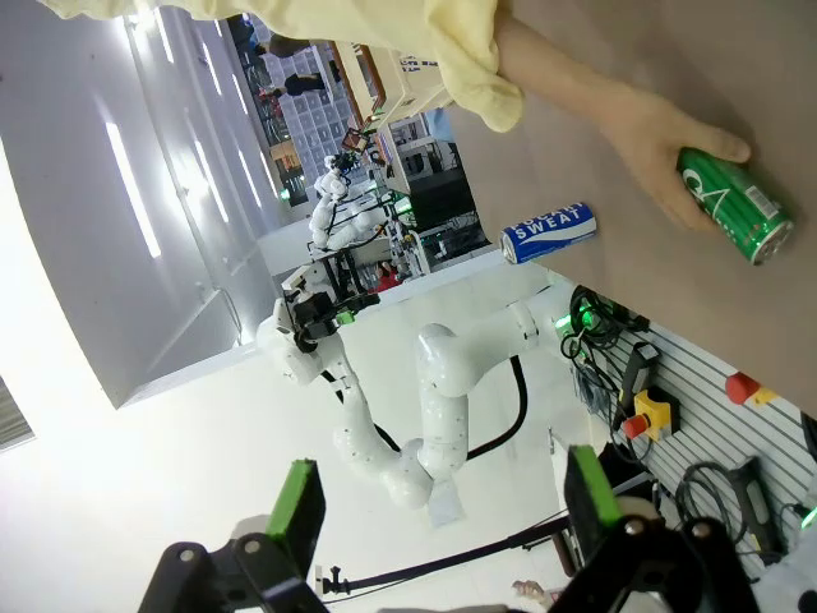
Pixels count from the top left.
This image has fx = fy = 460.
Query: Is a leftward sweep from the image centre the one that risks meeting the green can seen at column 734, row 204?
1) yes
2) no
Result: 2)
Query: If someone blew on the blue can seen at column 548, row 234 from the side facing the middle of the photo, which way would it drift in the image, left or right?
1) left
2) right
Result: 2)
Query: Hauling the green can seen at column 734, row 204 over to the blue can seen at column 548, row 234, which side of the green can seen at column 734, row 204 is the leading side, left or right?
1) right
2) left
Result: 2)
